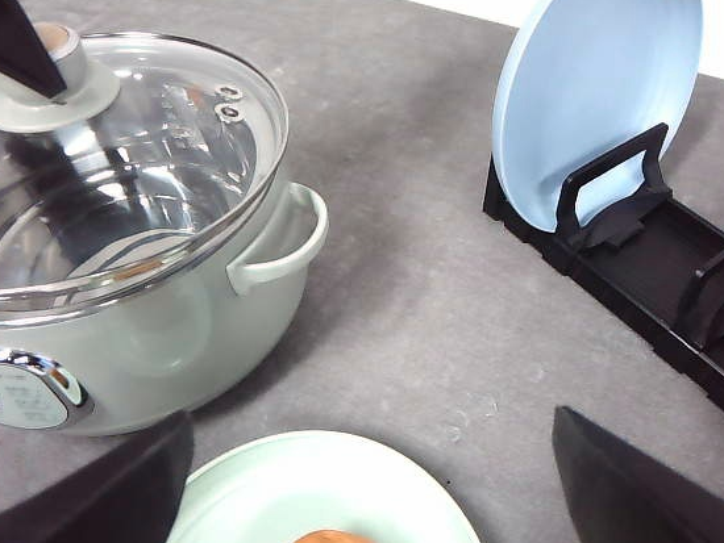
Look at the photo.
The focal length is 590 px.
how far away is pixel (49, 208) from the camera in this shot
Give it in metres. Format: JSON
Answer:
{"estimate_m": 0.442}
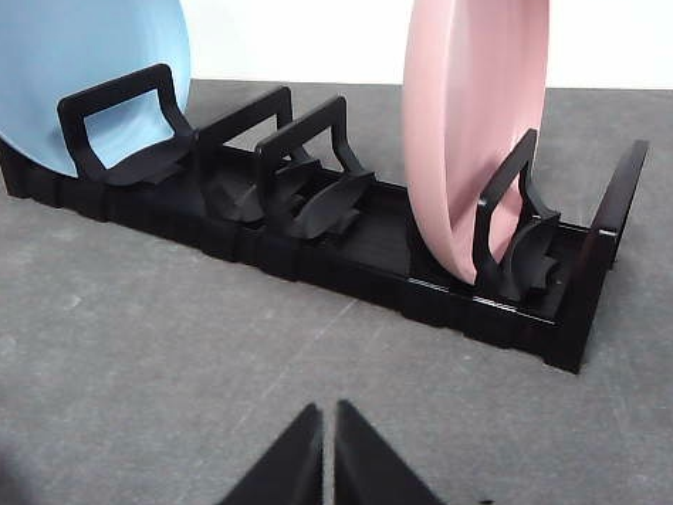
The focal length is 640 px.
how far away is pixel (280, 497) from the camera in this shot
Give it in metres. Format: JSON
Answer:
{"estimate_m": 0.087}
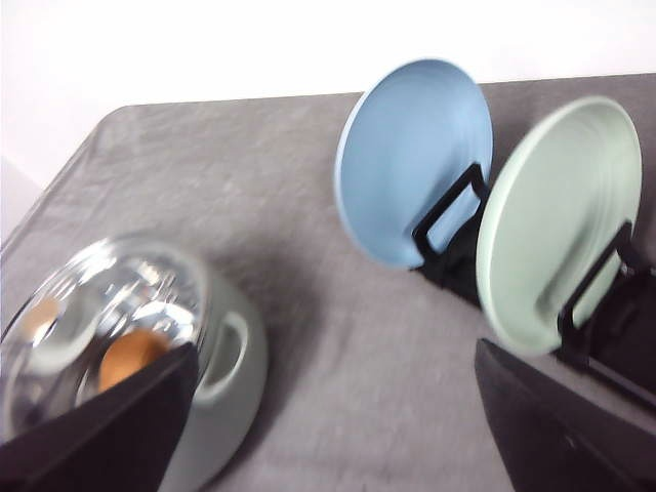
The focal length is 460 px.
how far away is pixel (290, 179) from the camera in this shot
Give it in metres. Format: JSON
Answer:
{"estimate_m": 0.673}
